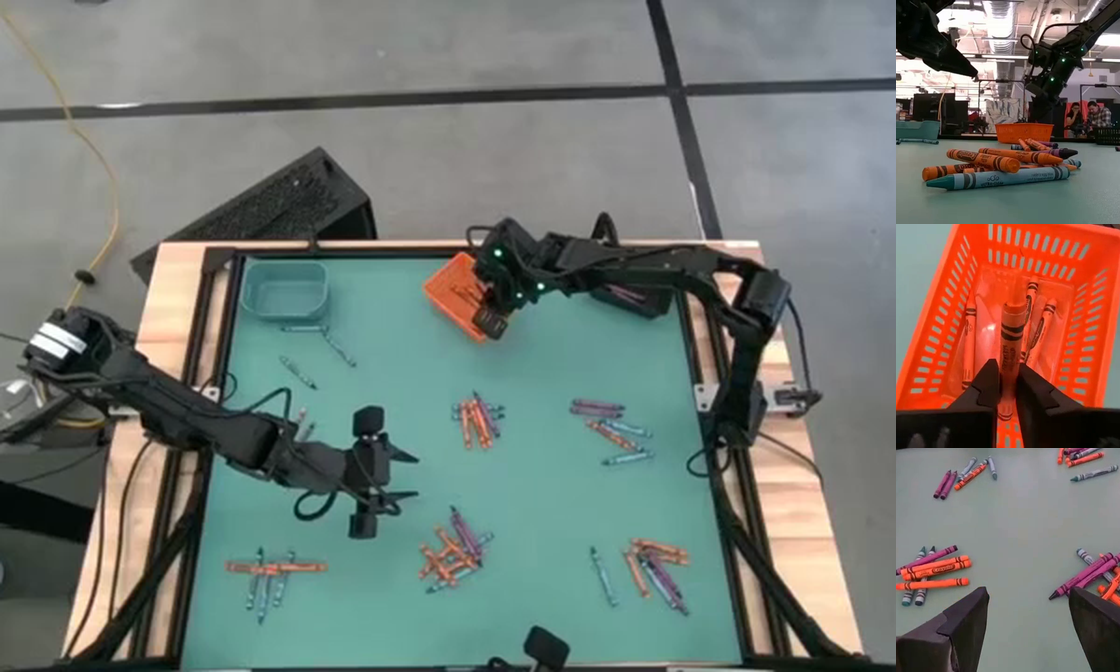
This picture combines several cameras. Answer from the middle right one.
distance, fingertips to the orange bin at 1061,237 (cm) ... 10.9
